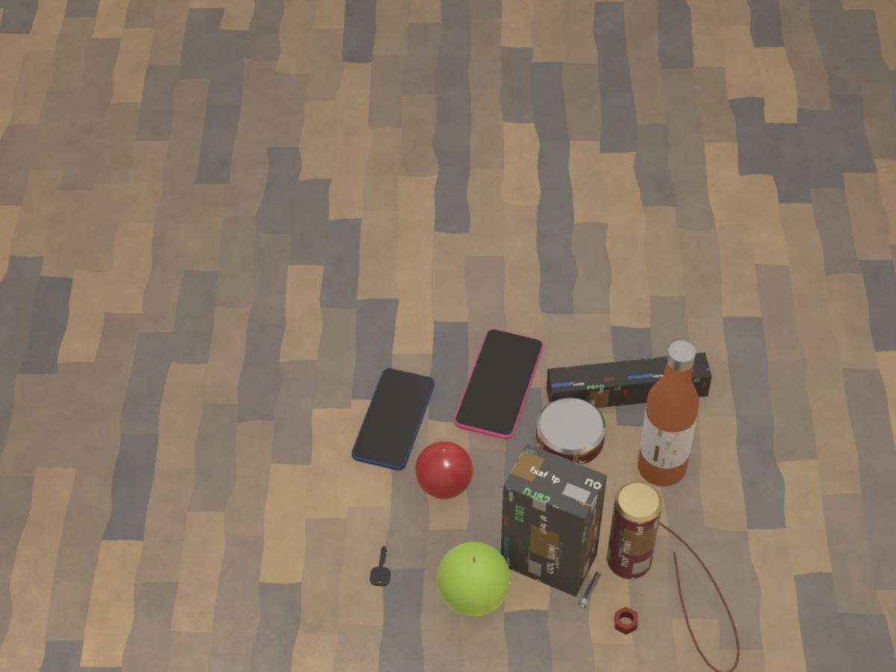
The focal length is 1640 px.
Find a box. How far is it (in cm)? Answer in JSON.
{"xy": [619, 381], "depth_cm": 204.3}
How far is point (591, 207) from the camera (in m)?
2.28
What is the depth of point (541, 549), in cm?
186.0
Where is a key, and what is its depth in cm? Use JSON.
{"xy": [381, 571], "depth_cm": 192.4}
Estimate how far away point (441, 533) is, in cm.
196.0
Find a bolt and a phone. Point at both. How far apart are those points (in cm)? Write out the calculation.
Bolt: at (589, 590), depth ≈ 190.0 cm
Phone: at (393, 419), depth ≈ 205.4 cm
Difference across the image ≈ 30.1 cm
Depth difference = 205.4 - 190.0 = 15.4 cm
Total distance = √(difference across the image² + depth difference²) = √(30.1² + 15.4²) = 33.8 cm
